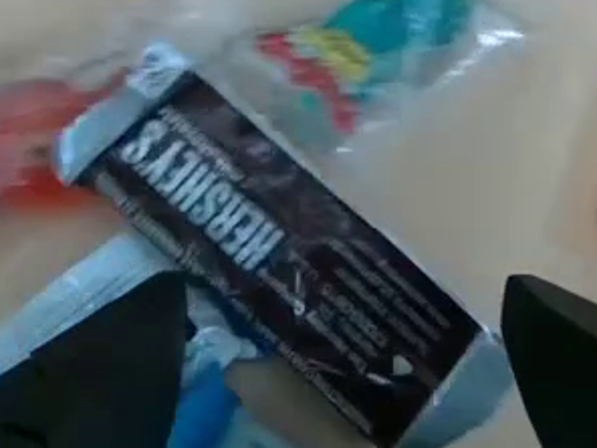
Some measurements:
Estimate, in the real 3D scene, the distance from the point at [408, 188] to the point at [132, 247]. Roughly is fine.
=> 5 centimetres.
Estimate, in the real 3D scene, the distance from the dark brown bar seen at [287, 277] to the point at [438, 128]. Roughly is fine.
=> 5 centimetres.
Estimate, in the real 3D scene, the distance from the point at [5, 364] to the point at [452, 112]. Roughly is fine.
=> 9 centimetres.
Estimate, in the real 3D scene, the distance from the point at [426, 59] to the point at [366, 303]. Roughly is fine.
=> 6 centimetres.
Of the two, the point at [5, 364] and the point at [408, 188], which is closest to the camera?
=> The point at [5, 364].
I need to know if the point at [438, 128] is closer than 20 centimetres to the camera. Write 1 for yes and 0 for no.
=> 1
